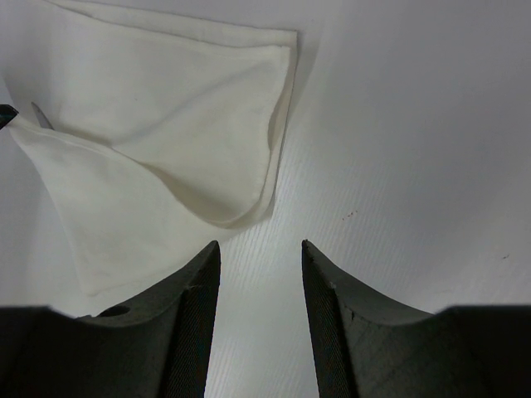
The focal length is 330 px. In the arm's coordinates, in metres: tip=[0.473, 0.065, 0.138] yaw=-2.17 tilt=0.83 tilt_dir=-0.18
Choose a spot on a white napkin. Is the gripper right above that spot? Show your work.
White napkin: at (164, 105)
Going straight down, the gripper lands at: (322, 207)
Gap right in the picture ≈ -0.153 m
Gap up in the picture ≈ 0.091 m
Picture right, in the arm's axes = (cos(yaw), sin(yaw)) = (cos(-2.17), sin(-2.17)) = (-0.564, -0.826)
Picture up, in the arm's axes = (-sin(yaw), cos(yaw)) = (0.826, -0.564)
Move = gap right · picture right + gap up · picture up = -0.153 · (-0.564, -0.826) + 0.091 · (0.826, -0.564) = (0.161, 0.075) m
Target = tip + move = (0.473, 0.065) + (0.161, 0.075) = (0.634, 0.140) m
Distance to move = √(0.161² + 0.075²) = 0.178 m
Lined up (within 0.02 m)? 0.178 ≥ 0.02, so no
